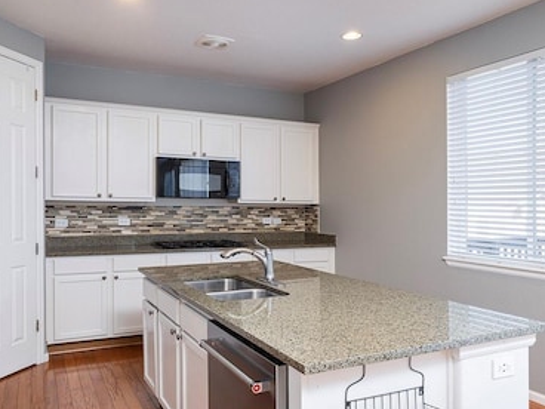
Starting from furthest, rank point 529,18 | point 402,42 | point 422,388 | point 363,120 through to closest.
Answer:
point 363,120
point 402,42
point 529,18
point 422,388

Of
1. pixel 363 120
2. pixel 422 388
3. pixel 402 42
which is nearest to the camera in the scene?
pixel 422 388

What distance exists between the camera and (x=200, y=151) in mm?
4481

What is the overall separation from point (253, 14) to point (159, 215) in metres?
2.25

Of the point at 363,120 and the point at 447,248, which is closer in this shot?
the point at 447,248

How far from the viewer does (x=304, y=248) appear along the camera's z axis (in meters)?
4.75

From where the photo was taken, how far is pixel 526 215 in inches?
123

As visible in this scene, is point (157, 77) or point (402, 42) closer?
point (402, 42)

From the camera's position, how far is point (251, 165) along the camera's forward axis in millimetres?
4788

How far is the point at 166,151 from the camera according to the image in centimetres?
430

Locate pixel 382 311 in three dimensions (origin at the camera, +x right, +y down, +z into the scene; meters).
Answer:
(0.41, 0.41, 1.73)

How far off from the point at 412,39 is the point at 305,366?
3.24 metres

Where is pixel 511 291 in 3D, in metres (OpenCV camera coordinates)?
(1.59, 0.59, 3.15)

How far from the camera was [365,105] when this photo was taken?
452 cm

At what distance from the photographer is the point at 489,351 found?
149 centimetres

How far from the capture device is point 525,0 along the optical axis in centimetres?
306

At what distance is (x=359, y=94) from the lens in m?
4.59

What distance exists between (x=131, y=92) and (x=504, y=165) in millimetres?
3337

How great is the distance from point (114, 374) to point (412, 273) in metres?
2.56

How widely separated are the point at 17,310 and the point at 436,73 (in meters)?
3.72

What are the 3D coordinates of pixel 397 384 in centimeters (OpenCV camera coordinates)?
(38, 55, 139)

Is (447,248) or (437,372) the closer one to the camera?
(437,372)

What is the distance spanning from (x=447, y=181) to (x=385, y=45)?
4.02 ft
